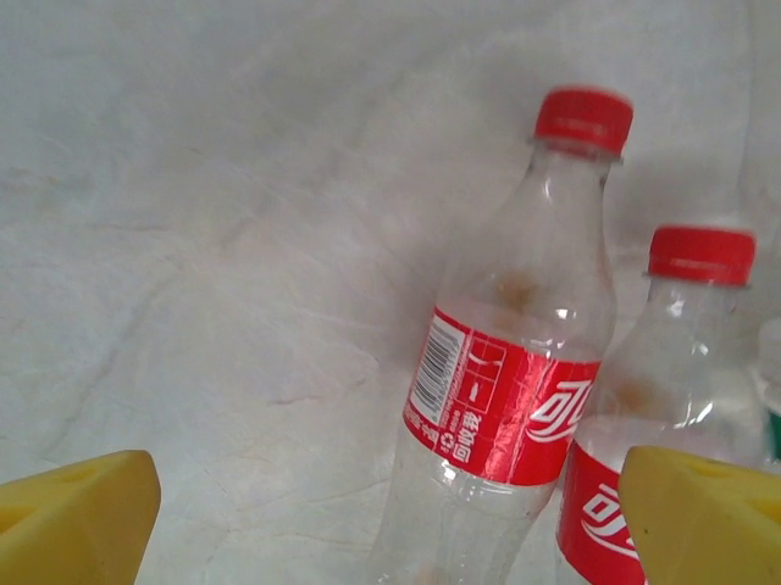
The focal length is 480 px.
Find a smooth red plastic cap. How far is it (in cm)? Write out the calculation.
Pixel: (687, 252)
Endpoints: (699, 281), (705, 226)
Size in the image = √((705 - 699)² + (281 - 226)²) = 55 px
Real size ≈ 1.7 cm
Depth = focal length × real size / size in the image = 480 × 1.7 / 55 = 14.8 cm
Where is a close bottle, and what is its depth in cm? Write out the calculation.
Pixel: (525, 316)
Endpoints: (432, 319), (596, 368)
Size in the image = √((596 - 432)² + (368 - 319)²) = 171 px
Real size ≈ 5.6 cm
Depth = focal length × real size / size in the image = 480 × 5.6 / 171 = 15.7 cm
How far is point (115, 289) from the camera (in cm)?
23.2
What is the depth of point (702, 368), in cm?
17.2
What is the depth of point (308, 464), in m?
0.232
